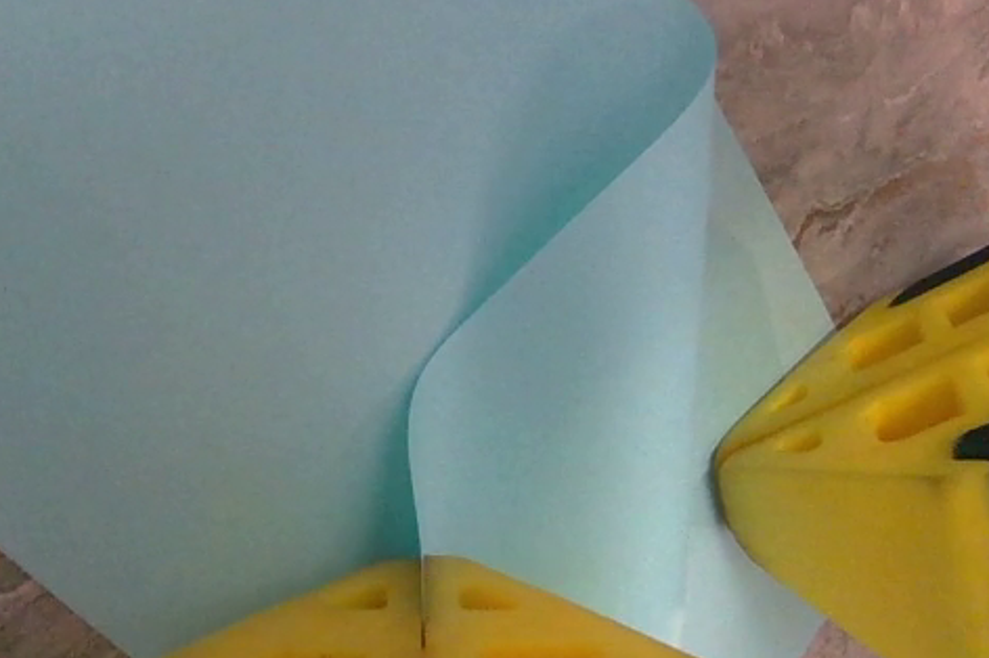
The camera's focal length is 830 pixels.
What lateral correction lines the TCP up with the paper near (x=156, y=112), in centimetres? About 2.5 centimetres to the left, I think.
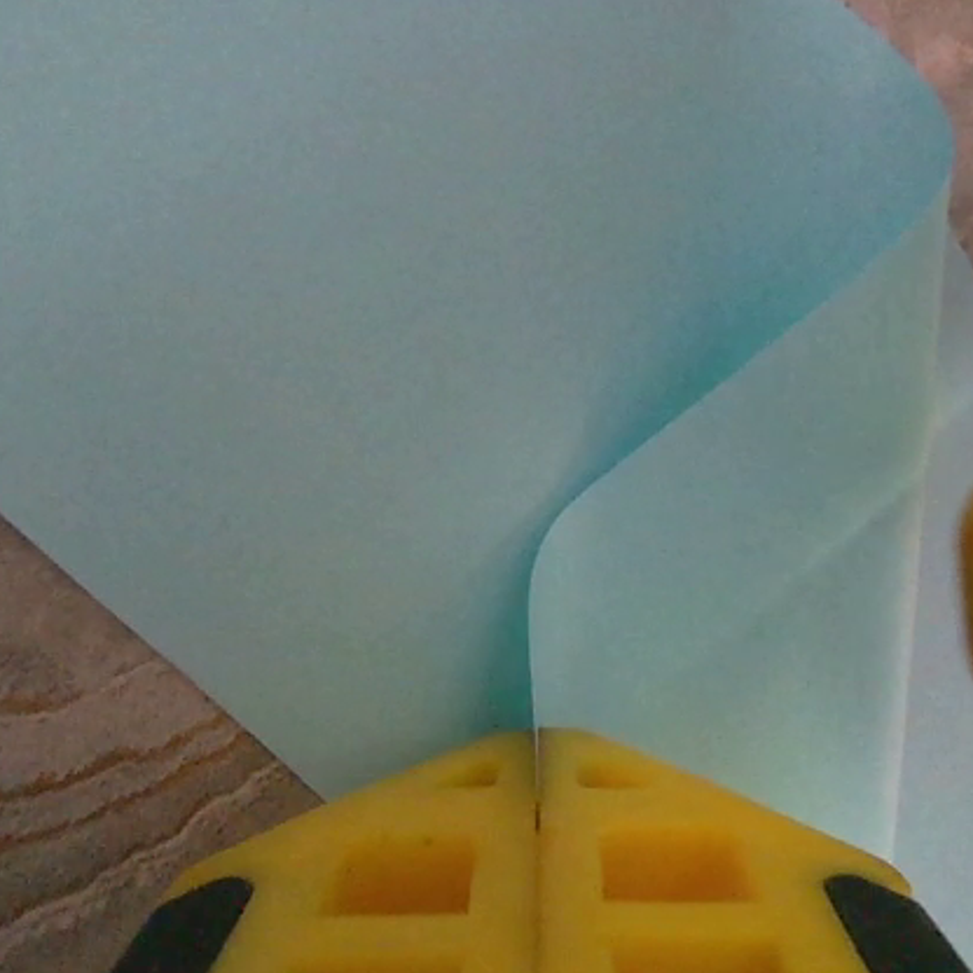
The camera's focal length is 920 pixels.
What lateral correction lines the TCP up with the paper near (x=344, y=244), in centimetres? About 1.7 centimetres to the left, I think.
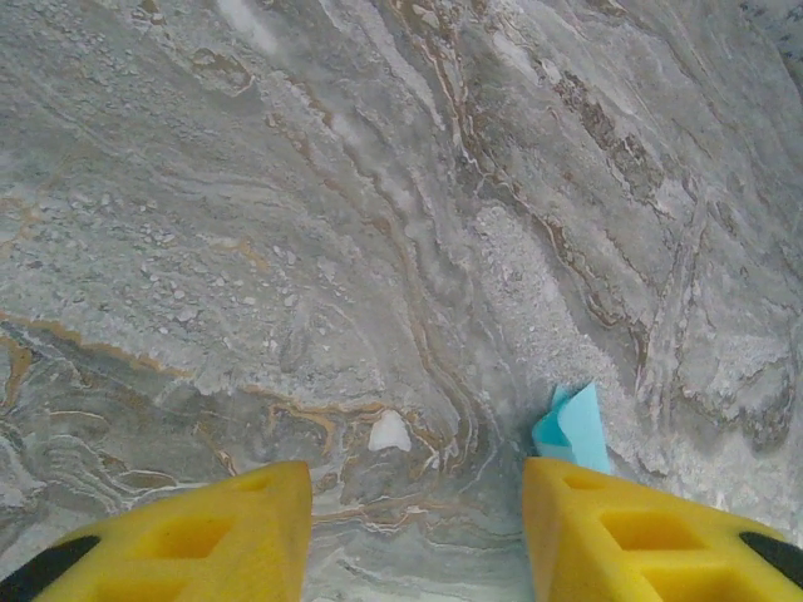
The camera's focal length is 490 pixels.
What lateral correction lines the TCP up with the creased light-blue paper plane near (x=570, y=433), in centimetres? About 8.6 centimetres to the right, I think.
